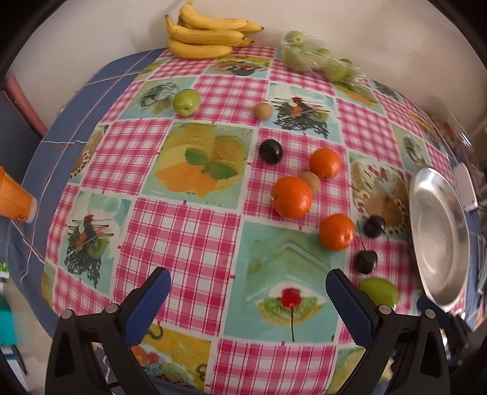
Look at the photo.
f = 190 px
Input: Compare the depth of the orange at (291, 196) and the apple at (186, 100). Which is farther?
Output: the apple
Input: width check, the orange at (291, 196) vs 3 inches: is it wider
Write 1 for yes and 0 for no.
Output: 0
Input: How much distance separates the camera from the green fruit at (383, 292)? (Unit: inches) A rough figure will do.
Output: approximately 5 inches
